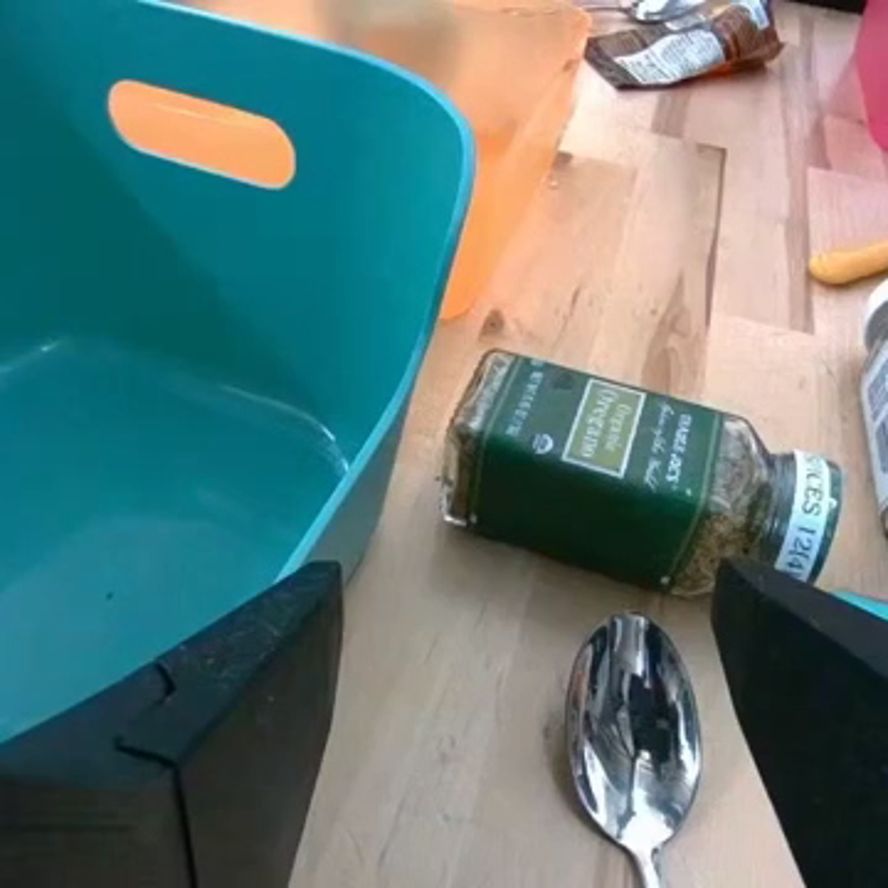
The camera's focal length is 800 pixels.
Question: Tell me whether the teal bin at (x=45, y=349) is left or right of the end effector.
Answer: Left

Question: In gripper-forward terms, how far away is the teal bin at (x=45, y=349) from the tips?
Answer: 0.179 m

